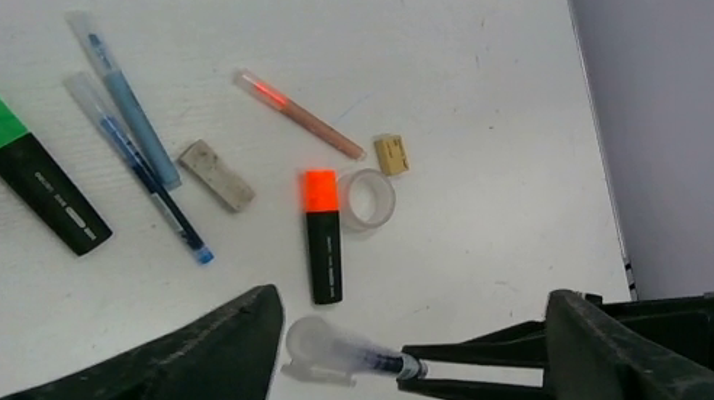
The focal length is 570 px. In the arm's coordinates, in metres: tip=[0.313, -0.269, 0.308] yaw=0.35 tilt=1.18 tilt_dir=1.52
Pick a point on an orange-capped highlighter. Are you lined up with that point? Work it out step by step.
Orange-capped highlighter: at (321, 193)
Where the gripper would land if it went straight down: (117, 305)
Offset right in the picture ≈ 0.132 m
Offset up in the picture ≈ 0.088 m
Picture right, in the arm's axes = (cos(yaw), sin(yaw)) = (cos(0.35), sin(0.35)) = (0.939, 0.343)
Picture up, in the arm's axes = (-sin(yaw), cos(yaw)) = (-0.343, 0.939)
Move = offset right × picture right + offset up × picture up = 0.132 × (0.939, 0.343) + 0.088 × (-0.343, 0.939) = (0.094, 0.128) m
New position = tip + move = (0.313, -0.269) + (0.094, 0.128) = (0.407, -0.141) m
Length of the move = √(0.094² + 0.128²) = 0.159 m
Lined up (within 0.02 m)? 0.159 ≥ 0.02, so no
